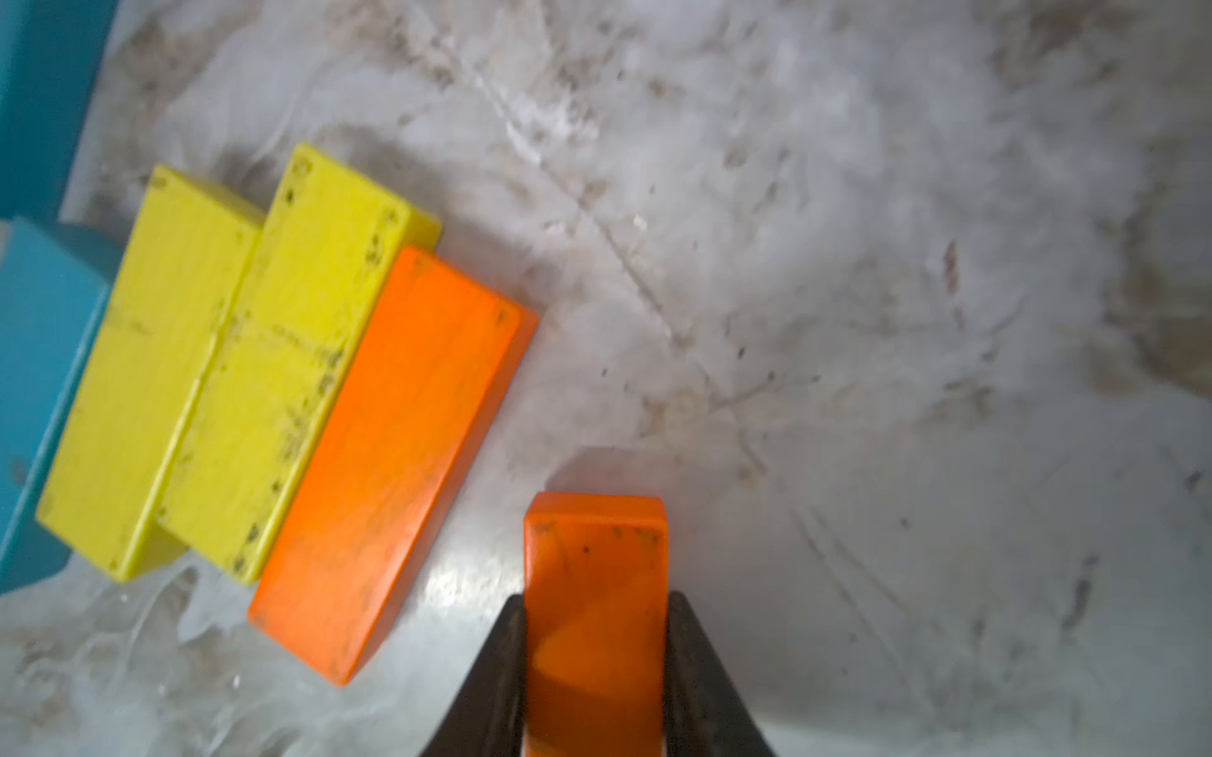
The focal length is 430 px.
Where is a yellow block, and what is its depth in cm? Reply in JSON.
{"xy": [338, 224], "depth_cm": 8.8}
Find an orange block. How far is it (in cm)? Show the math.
Pixel: (448, 335)
Edge pixels: (297, 655), (472, 280)
Size in the image = √((472 - 297)² + (655 - 280)²) = 414 px
True size ≈ 8.9 cm
Depth = focal length · true size / size in the image = 430 · 8.9 / 414 = 9.2 cm
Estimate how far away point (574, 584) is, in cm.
8.5
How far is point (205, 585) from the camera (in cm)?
11.6
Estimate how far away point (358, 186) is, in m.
0.086
